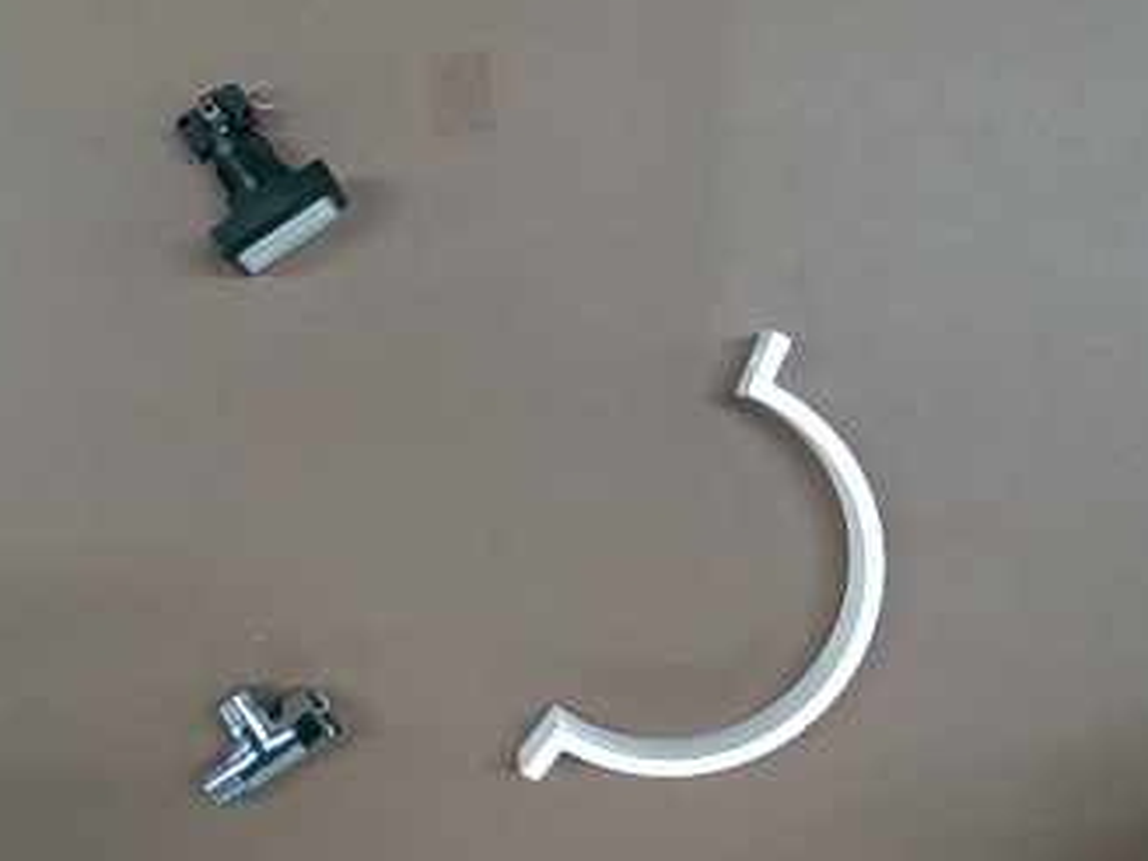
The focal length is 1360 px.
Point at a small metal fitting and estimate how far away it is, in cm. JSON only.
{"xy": [278, 733], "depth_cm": 53.2}
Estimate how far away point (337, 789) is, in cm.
55.3
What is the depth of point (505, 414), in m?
0.528
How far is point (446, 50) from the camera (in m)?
0.508
